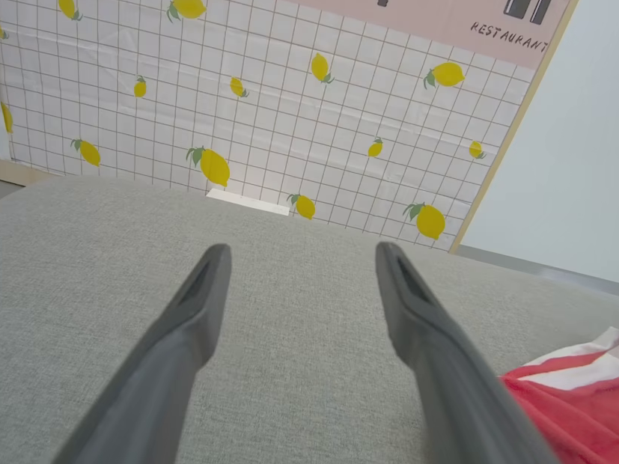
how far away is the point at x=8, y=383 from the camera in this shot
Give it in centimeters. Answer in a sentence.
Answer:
Looking through the camera, the point at x=8, y=383 is about 19.3 centimeters away.
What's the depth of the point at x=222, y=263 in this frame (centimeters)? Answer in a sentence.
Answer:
Seen from the camera, the point at x=222, y=263 lies at a depth of 9.7 centimeters.
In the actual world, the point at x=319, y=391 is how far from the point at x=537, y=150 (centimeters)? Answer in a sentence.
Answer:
From the point at x=319, y=391 to the point at x=537, y=150 it is 106.0 centimeters.
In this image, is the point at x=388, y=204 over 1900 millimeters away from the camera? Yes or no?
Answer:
No
